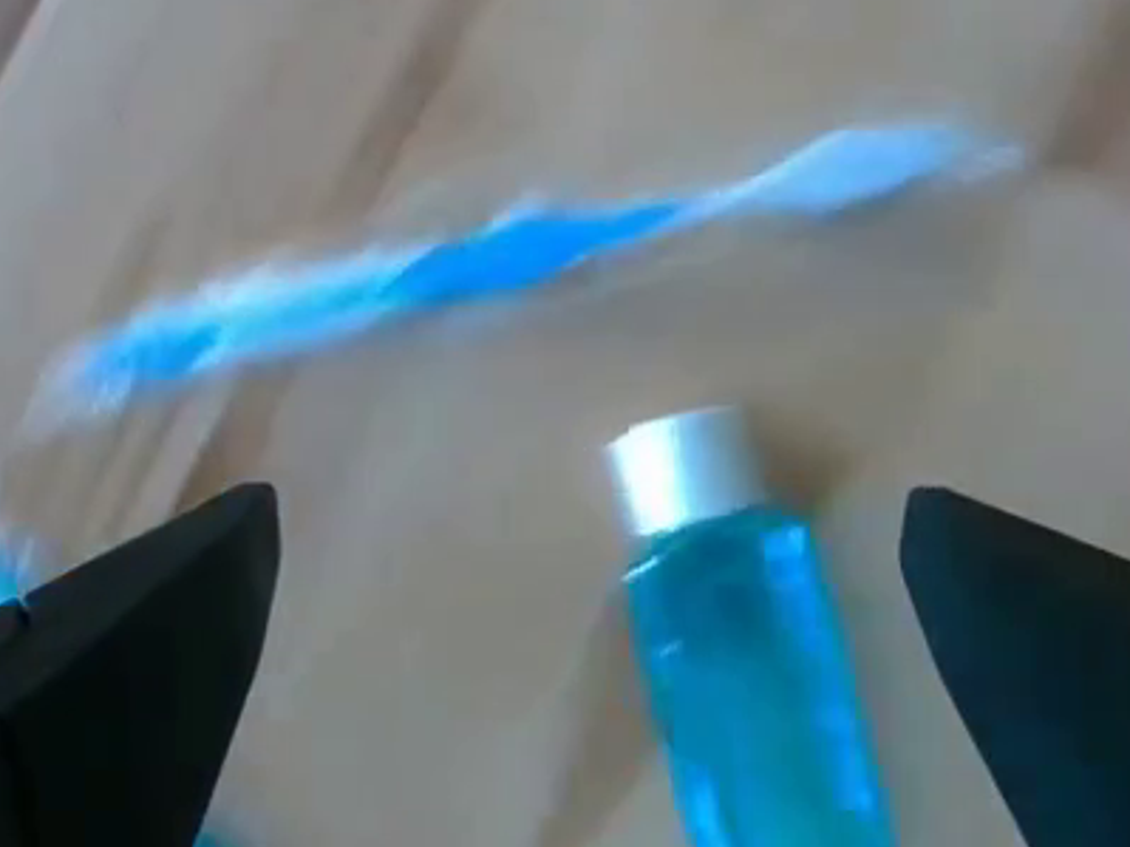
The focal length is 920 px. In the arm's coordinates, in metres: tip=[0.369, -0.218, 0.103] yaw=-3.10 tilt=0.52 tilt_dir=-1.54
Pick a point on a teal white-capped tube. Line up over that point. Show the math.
Teal white-capped tube: at (734, 618)
Where the gripper would land: (547, 534)
Gap right in the picture ≈ 0.033 m
Gap up in the picture ≈ -0.016 m
Picture right, in the arm's axes = (cos(yaw), sin(yaw)) = (cos(-3.10), sin(-3.10)) = (-0.999, -0.042)
Picture up, in the arm's axes = (-sin(yaw), cos(yaw)) = (0.042, -0.999)
Move = gap right × picture right + gap up × picture up = 0.033 × (-0.999, -0.042) + (-0.016) × (0.042, -0.999) = (-0.034, 0.015) m
New position = tip + move = (0.369, -0.218) + (-0.034, 0.015) = (0.335, -0.203) m
Length of the move = √((-0.034)² + 0.015²) = 0.037 m
Already lined up (within 0.02 m)? 0.037 ≥ 0.02, so no
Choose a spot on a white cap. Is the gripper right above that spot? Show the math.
White cap: at (683, 465)
Where the gripper would land: (547, 534)
Gap right in the picture ≈ 0.025 m
Gap up in the picture ≈ 0.013 m
Picture right, in the arm's axes = (cos(yaw), sin(yaw)) = (cos(-3.10), sin(-3.10)) = (-0.999, -0.042)
Picture up, in the arm's axes = (-sin(yaw), cos(yaw)) = (0.042, -0.999)
Move = gap right × picture right + gap up × picture up = 0.025 × (-0.999, -0.042) + 0.013 × (0.042, -0.999) = (-0.024, -0.014) m
New position = tip + move = (0.369, -0.218) + (-0.024, -0.014) = (0.345, -0.232) m
Length of the move = √((-0.024)² + (-0.014)²) = 0.028 m
Lined up (within 0.02 m)? 0.028 ≥ 0.02, so no
